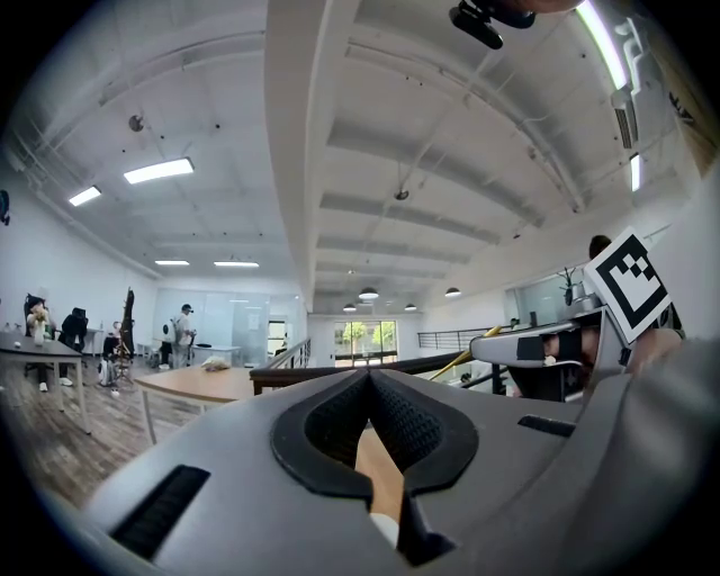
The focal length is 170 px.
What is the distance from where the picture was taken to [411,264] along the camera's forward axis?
5.886 m

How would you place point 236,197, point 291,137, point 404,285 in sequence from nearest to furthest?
point 291,137, point 236,197, point 404,285

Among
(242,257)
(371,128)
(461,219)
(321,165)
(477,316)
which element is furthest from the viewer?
(477,316)

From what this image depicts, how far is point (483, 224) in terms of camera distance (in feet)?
12.819

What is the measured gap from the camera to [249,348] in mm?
4040

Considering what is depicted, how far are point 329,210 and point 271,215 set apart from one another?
51.73 inches

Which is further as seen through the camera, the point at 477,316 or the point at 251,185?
the point at 477,316

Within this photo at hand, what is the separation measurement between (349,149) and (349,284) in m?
4.744

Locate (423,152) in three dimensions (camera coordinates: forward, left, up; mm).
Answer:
(1751, -766, 1708)

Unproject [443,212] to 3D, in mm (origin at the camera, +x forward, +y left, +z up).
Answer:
(3552, -1881, 1753)

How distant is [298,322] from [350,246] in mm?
2833

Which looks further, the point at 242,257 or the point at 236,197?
the point at 242,257

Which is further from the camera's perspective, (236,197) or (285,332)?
(285,332)

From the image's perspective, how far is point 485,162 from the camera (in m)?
2.048

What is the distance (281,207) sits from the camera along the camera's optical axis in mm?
1240

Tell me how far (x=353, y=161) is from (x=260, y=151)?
145.2 cm

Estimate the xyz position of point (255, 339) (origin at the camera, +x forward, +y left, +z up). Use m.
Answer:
(4.222, 3.011, -1.467)

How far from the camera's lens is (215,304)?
404.5cm

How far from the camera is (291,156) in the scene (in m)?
0.823

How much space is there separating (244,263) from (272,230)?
43.71 inches

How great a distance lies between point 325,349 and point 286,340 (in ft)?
4.648

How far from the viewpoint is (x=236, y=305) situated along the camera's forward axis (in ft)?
14.090

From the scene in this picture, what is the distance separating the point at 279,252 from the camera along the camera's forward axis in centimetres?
481.1
